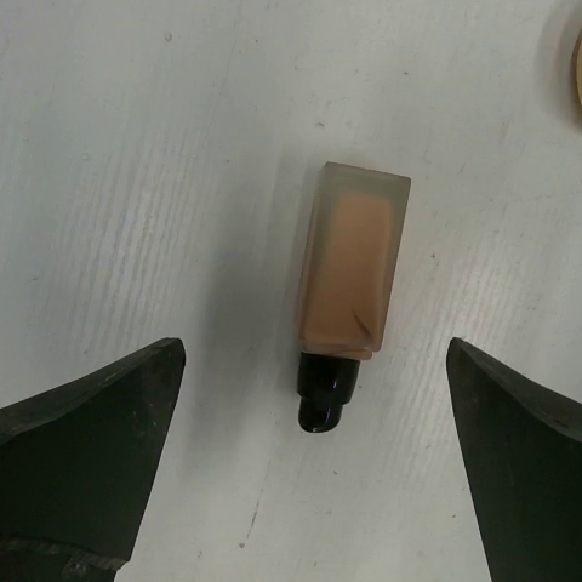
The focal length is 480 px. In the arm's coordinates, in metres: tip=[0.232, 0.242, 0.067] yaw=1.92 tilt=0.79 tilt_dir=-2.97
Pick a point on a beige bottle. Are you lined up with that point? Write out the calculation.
Beige bottle: pixel (359, 211)
Going straight down, the gripper lands at: (305, 337)
Error right in the picture ≈ 0.020 m
Error up in the picture ≈ 0.045 m
Picture right, in the arm's axes = (cos(yaw), sin(yaw)) = (cos(1.92), sin(1.92)) = (-0.342, 0.940)
Picture up, in the arm's axes = (-sin(yaw), cos(yaw)) = (-0.940, -0.342)
Move = error right × picture right + error up × picture up = 0.020 × (-0.342, 0.940) + 0.045 × (-0.940, -0.342) = (-0.049, 0.003) m
New position = tip + move = (0.232, 0.242) + (-0.049, 0.003) = (0.183, 0.245) m
Distance to move = √((-0.049)² + 0.003²) = 0.049 m
Lined up (within 0.02 m)? 0.049 ≥ 0.02, so no
